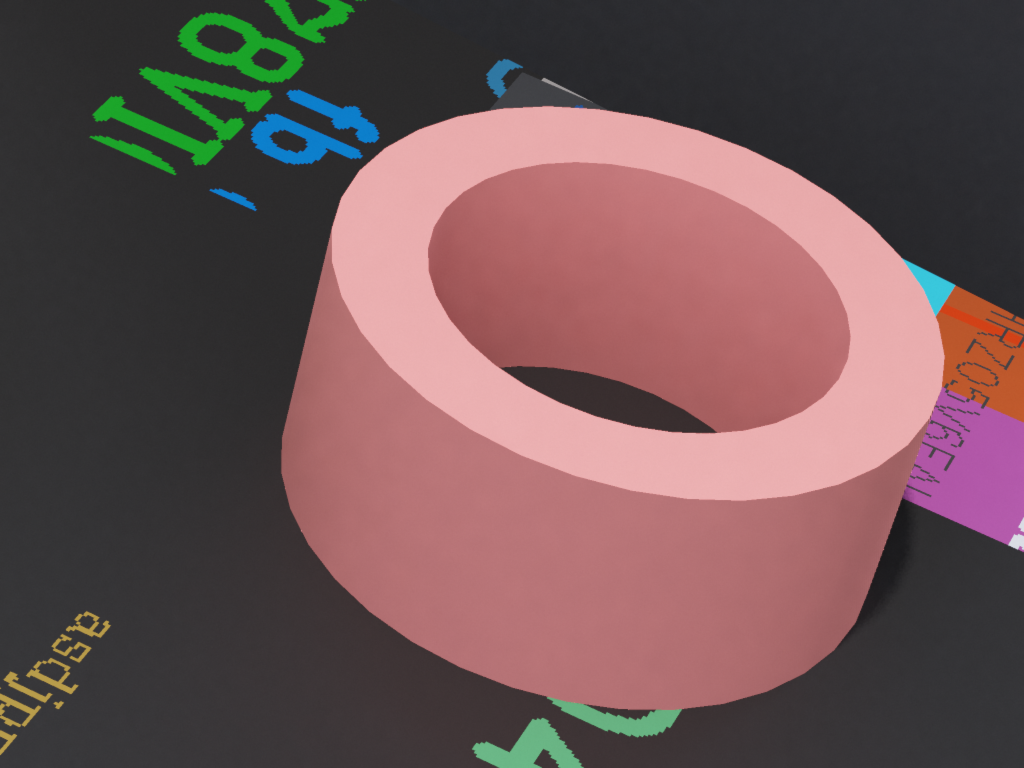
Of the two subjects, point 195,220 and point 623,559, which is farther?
point 195,220

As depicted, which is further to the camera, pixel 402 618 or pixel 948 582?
pixel 948 582

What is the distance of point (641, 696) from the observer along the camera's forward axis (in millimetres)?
707

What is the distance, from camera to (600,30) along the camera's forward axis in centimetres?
84.4

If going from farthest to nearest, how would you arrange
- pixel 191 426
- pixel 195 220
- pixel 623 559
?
pixel 195 220
pixel 191 426
pixel 623 559

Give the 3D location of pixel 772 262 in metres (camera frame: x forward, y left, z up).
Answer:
(0.750, -0.047, 0.022)

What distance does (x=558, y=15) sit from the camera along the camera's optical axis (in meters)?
0.847

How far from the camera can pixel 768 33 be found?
824 mm

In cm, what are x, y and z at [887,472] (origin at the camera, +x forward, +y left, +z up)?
(70.3, -6.4, -1.5)

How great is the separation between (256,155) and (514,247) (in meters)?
0.078

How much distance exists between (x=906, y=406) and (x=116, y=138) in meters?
0.181

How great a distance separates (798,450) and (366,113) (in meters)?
0.170

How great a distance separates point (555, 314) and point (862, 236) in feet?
0.200

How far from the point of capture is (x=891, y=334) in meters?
0.728

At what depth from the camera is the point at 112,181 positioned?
79.5cm

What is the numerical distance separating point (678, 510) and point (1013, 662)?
9.2 cm

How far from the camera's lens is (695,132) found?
765 millimetres

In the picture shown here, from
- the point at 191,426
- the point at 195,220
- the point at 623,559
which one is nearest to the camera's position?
the point at 623,559

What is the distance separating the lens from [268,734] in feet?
2.246

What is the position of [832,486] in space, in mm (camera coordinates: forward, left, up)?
(691, -54, -17)

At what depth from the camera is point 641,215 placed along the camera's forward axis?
0.758 m

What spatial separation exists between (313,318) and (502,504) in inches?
2.35
